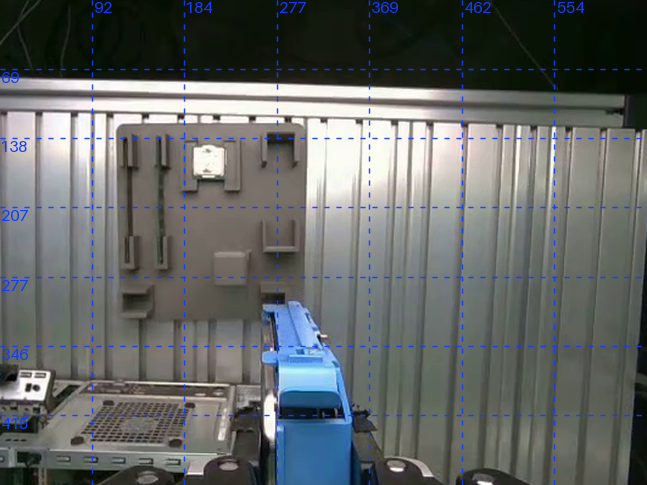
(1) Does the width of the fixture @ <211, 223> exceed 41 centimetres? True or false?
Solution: False.
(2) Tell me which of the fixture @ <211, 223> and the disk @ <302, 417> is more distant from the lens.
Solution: The fixture.
